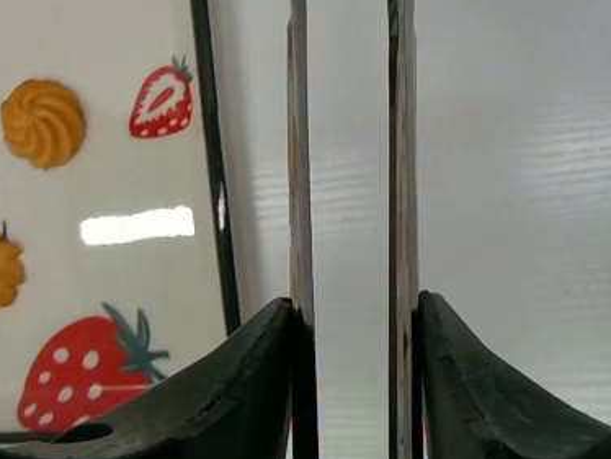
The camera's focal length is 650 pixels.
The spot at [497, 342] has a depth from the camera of 0.278 m.
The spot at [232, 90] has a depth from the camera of 0.300 m.
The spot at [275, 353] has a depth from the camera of 0.112 m.
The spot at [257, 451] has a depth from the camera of 0.097 m.
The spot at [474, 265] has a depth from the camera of 0.277 m.
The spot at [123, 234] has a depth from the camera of 0.321 m.
